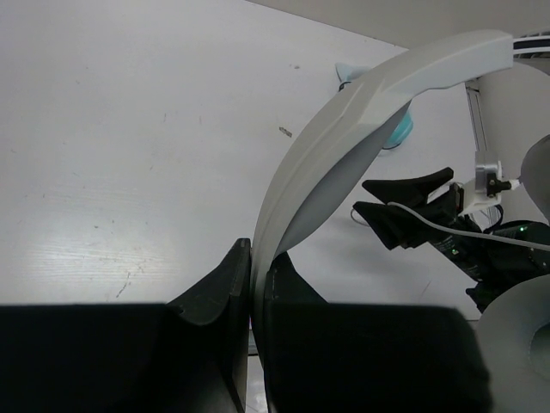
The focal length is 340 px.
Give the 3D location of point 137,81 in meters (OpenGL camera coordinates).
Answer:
(-0.253, 0.235, -0.615)

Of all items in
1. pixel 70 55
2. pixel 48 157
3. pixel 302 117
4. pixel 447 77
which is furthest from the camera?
pixel 302 117

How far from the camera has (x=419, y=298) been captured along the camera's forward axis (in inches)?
28.13

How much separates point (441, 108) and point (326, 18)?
1.237ft

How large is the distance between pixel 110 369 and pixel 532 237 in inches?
18.45

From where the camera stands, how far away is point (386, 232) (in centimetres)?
46.4

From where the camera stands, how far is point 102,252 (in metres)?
0.528

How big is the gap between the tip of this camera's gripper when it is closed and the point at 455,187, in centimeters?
37.2

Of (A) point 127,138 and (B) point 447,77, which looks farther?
(A) point 127,138

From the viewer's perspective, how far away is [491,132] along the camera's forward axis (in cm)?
94.1

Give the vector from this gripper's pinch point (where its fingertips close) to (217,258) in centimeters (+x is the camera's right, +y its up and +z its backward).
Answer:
(-9.3, -6.8, -43.9)

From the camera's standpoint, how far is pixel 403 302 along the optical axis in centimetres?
69.8

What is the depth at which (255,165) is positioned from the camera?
2.155 feet

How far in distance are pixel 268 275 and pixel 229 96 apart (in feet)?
2.069

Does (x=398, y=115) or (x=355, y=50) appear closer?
(x=398, y=115)

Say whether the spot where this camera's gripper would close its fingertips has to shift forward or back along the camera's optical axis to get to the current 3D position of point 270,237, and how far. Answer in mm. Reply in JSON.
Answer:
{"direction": "back", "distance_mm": 43}

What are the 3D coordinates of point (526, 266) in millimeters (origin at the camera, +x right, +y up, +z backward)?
(291, -66, -387)

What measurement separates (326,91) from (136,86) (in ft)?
1.315

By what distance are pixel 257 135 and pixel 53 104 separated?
35.4 cm

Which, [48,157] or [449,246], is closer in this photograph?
[449,246]

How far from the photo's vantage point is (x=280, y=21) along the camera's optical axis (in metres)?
0.767

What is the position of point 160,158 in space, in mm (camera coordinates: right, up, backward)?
(-203, 90, -596)

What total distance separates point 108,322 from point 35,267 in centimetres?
57.4

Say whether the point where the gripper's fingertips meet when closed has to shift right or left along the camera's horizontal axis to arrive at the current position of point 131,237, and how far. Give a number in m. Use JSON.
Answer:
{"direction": "left", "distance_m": 0.228}

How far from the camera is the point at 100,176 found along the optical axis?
1.816 ft

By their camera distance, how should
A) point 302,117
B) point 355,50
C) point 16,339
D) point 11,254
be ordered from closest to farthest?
1. point 16,339
2. point 11,254
3. point 302,117
4. point 355,50

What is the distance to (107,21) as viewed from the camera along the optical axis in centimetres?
62.3
